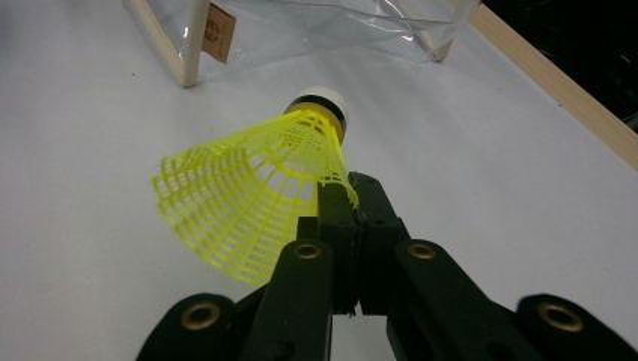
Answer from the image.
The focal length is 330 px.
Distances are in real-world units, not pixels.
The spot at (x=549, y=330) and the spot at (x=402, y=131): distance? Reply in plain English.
The distance of the spot at (x=549, y=330) from the spot at (x=402, y=131) is about 19.7 cm.
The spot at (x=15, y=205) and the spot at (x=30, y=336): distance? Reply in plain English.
The distance of the spot at (x=15, y=205) from the spot at (x=30, y=336) is about 6.6 cm.
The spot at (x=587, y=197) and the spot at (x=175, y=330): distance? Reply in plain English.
The distance of the spot at (x=587, y=197) from the spot at (x=175, y=330) is about 28.6 cm.
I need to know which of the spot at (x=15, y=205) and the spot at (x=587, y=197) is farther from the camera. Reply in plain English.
Given the spot at (x=15, y=205) and the spot at (x=587, y=197), the farther one from the lens is the spot at (x=587, y=197).
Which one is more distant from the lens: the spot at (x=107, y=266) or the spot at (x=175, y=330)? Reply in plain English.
Comparing the spot at (x=107, y=266) with the spot at (x=175, y=330), the object at greater depth is the spot at (x=107, y=266).
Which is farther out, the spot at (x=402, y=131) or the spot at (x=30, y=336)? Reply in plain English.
In this photo, of the spot at (x=402, y=131) and the spot at (x=30, y=336), the more distant one is the spot at (x=402, y=131).
